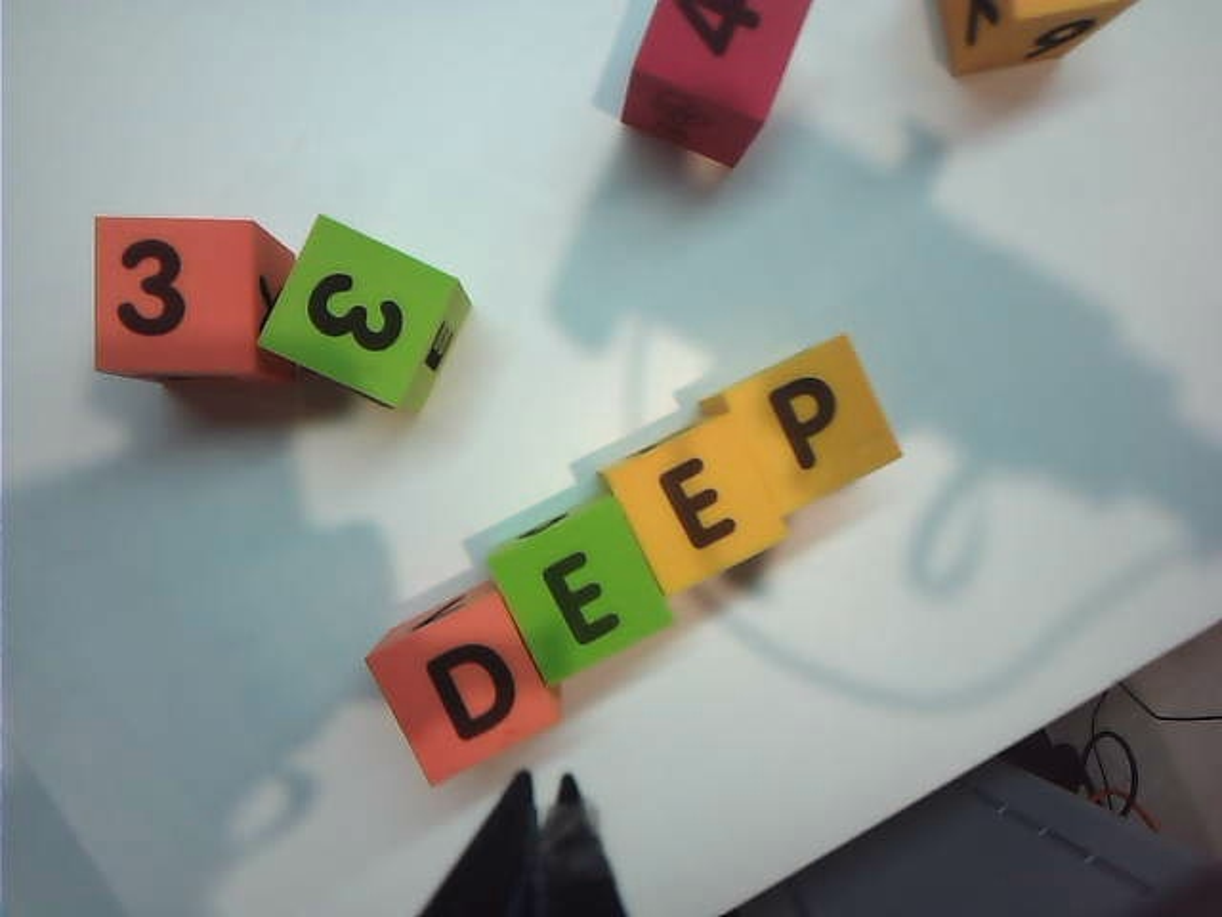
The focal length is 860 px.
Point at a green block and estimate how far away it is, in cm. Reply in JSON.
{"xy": [367, 316], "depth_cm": 29.3}
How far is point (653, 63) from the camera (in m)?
0.300
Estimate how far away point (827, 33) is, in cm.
35.7
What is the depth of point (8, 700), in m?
0.333
